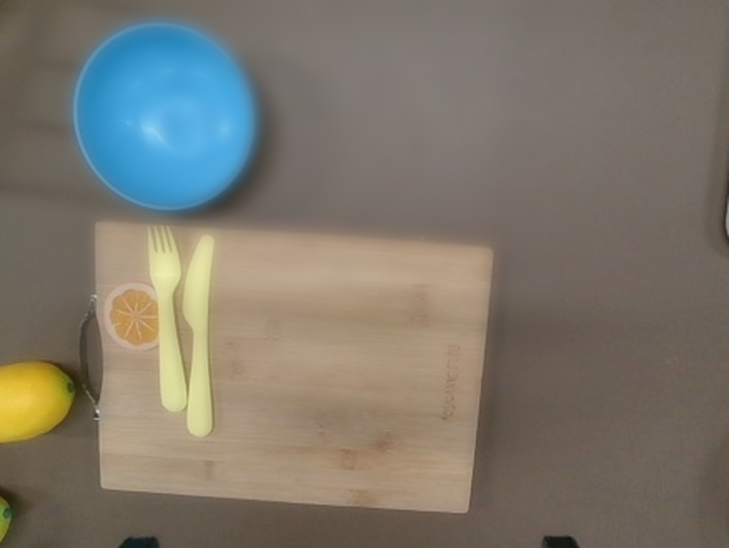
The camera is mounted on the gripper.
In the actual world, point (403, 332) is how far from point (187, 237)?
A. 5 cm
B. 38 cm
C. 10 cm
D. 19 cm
D

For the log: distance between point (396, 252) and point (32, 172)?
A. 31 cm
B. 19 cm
A

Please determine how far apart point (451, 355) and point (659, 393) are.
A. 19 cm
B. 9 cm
A

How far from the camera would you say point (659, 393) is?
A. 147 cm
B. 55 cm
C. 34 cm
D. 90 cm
B

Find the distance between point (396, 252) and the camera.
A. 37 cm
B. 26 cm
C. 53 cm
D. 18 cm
C

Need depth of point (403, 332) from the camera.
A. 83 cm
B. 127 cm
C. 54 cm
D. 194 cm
C

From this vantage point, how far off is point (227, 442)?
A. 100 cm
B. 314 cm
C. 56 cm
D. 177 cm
C

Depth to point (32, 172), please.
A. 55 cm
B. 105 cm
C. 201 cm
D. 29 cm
A

